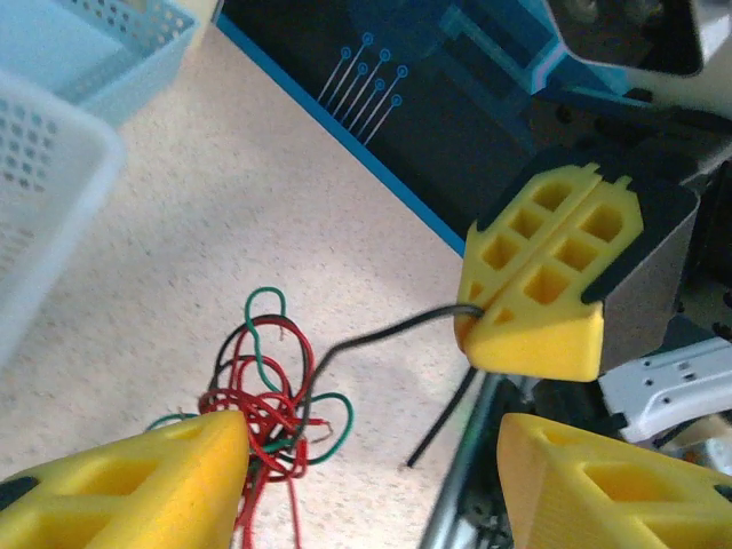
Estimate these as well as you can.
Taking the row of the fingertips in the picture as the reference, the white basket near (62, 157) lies above it.
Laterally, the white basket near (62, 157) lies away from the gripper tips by 23 cm to the left.
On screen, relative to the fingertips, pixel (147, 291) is higher.
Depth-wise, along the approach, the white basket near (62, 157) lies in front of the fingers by 26 cm.
